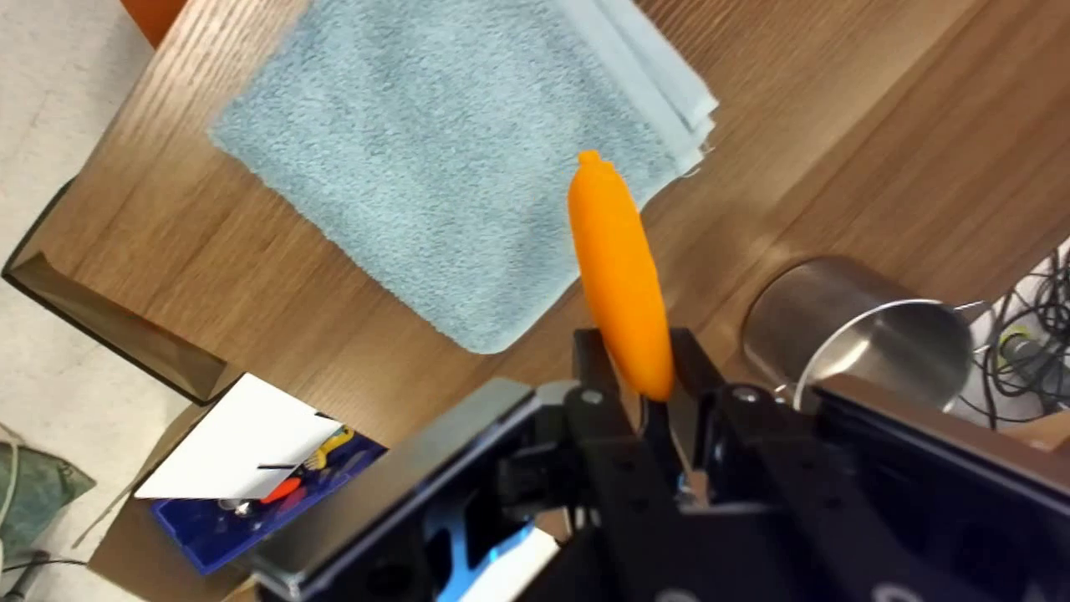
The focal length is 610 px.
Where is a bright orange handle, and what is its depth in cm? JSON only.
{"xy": [619, 272], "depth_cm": 15.4}
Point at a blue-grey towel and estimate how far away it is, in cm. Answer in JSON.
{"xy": [418, 115], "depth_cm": 25.5}
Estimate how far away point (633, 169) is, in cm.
29.5
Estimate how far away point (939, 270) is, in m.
0.388
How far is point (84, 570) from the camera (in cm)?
120.0
